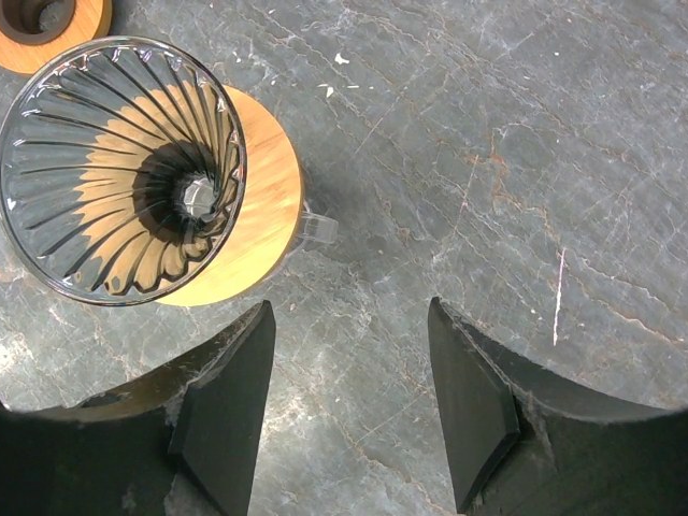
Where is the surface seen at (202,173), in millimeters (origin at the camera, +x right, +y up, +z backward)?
(-77, 46, -257)

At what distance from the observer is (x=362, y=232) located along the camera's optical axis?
13.15 inches

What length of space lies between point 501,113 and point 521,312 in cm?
14.2

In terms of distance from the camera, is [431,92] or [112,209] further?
[431,92]

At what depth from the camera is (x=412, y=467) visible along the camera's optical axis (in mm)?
326

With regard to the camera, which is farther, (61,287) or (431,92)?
(431,92)

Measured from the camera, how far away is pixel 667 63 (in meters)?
0.321

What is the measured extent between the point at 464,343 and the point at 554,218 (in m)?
0.255

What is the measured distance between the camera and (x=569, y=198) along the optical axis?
1.061ft

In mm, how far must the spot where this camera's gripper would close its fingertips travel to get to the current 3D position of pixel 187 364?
65

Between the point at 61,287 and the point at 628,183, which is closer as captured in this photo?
the point at 61,287

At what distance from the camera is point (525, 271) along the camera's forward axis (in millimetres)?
324

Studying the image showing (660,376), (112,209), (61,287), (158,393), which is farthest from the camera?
(660,376)

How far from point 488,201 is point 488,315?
0.081m

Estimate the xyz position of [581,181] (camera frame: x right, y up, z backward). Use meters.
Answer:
(0.168, 0.054, -0.323)

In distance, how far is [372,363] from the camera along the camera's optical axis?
13.02 inches

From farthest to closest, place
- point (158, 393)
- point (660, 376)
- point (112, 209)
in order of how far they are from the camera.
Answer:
point (660, 376), point (112, 209), point (158, 393)

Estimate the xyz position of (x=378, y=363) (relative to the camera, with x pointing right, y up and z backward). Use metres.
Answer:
(0.025, -0.075, -0.330)

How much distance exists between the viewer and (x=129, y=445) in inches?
2.17

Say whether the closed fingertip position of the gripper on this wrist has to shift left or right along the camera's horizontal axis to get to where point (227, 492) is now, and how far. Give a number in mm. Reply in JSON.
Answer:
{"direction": "left", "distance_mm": 26}

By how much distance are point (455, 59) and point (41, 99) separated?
25.9cm

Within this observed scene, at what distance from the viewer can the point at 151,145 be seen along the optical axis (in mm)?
242

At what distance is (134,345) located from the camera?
0.344 meters

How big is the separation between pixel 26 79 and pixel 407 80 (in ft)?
0.950

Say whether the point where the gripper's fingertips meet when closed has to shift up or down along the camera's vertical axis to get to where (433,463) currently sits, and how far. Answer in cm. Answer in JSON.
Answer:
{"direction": "down", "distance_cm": 12.8}

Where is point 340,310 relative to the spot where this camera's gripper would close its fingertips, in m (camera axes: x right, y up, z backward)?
(-0.005, -0.020, -0.184)
